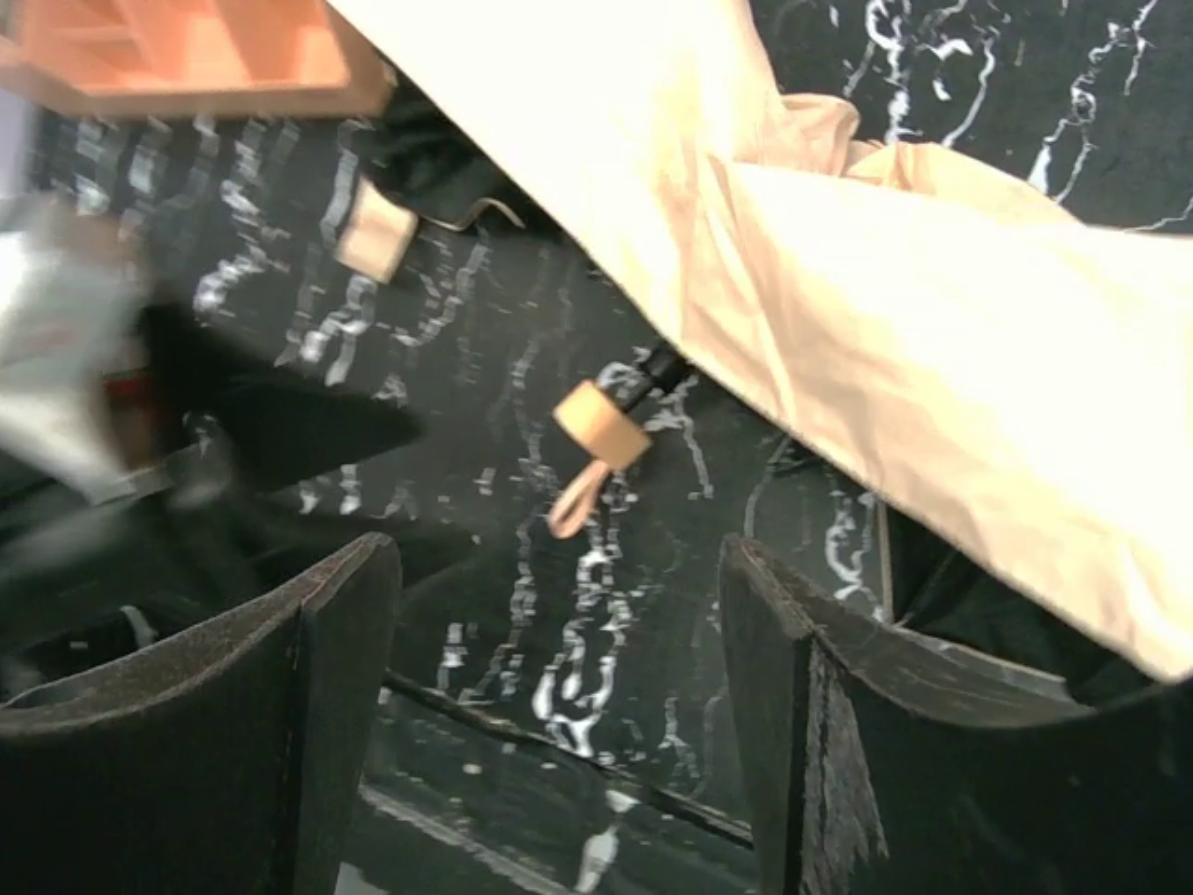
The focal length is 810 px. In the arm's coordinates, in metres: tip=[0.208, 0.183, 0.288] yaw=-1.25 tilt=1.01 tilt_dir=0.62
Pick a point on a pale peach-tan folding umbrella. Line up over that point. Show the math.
Pale peach-tan folding umbrella: at (839, 297)
Where the gripper would land: (807, 526)
Offset right in the picture ≈ 0.044 m
Offset up in the picture ≈ 0.057 m
Picture right, in the arm's axes = (cos(yaw), sin(yaw)) = (cos(-1.25), sin(-1.25)) = (0.315, -0.949)
Picture up, in the arm's axes = (-sin(yaw), cos(yaw)) = (0.949, 0.315)
Move = offset right · picture right + offset up · picture up = 0.044 · (0.315, -0.949) + 0.057 · (0.949, 0.315) = (0.068, -0.024) m
Target = tip + move = (0.208, 0.183) + (0.068, -0.024) = (0.276, 0.159) m
Distance to move = √(0.068² + (-0.024)²) = 0.072 m
Lined up already (within 0.02 m)? 0.072 ≥ 0.02, so no
